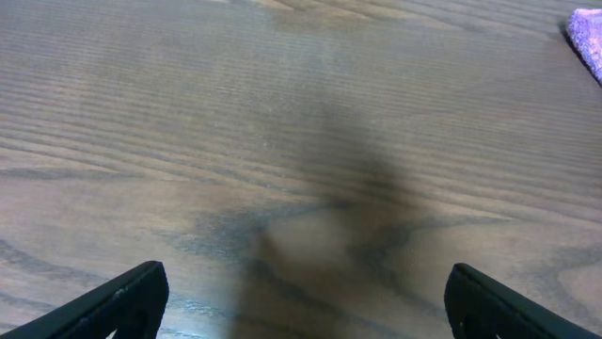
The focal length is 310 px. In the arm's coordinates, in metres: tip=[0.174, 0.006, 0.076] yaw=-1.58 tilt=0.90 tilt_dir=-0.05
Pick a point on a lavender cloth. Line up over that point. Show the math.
Lavender cloth: at (584, 24)
Spot straight below the gripper: (292, 295)
Error right in the image ≈ 0.262 m
Error up in the image ≈ 0.231 m
Image right, in the arm's axes = (cos(yaw), sin(yaw)) = (cos(-1.58), sin(-1.58)) = (-0.009, -1.000)
Image up, in the arm's axes = (-sin(yaw), cos(yaw)) = (1.000, -0.009)
Move = error right · image right + error up · image up = 0.262 · (-0.009, -1.000) + 0.231 · (1.000, -0.009) = (0.229, -0.264) m
Goal = tip + move = (0.174, 0.006) + (0.229, -0.264) = (0.403, -0.258) m
Distance to move = √(0.229² + (-0.264)²) = 0.349 m
Lined up already (within 0.02 m)? 0.349 ≥ 0.02, so no
